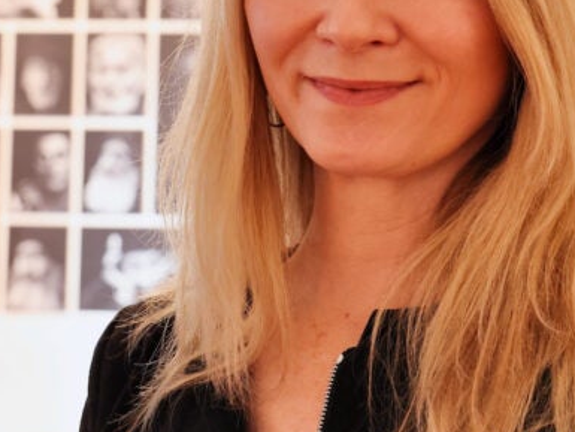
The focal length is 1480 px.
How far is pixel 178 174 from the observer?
220 centimetres

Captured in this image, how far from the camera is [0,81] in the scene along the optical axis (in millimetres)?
9508

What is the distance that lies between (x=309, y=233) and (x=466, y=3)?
454 mm

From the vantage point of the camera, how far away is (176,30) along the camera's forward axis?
9.35m

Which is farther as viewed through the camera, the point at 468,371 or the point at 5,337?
the point at 5,337

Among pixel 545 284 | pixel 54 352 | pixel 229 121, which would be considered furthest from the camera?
pixel 54 352

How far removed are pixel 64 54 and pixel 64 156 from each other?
651 millimetres

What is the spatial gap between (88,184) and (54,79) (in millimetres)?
710

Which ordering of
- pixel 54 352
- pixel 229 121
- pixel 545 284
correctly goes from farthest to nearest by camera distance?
pixel 54 352 > pixel 229 121 > pixel 545 284

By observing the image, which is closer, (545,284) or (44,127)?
(545,284)

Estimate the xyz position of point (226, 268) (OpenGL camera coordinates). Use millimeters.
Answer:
(-84, -71, -2029)

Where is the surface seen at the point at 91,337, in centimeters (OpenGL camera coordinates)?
(-124, -76, -941)

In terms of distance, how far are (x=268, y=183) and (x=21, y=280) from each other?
24.8 ft

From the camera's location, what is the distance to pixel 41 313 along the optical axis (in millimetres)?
9458

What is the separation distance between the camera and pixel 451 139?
1812mm

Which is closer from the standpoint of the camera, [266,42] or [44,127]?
[266,42]

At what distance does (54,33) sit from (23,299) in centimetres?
171

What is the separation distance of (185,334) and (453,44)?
575mm

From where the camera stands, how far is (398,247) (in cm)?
190

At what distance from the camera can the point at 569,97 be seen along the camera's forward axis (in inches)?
66.6

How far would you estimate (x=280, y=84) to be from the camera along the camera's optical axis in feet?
6.16

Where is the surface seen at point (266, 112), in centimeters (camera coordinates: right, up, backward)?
(-3, 15, -207)

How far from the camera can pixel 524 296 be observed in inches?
66.4
